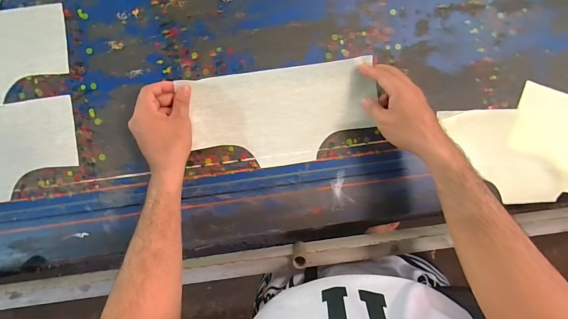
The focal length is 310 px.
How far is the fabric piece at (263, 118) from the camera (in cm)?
48.3
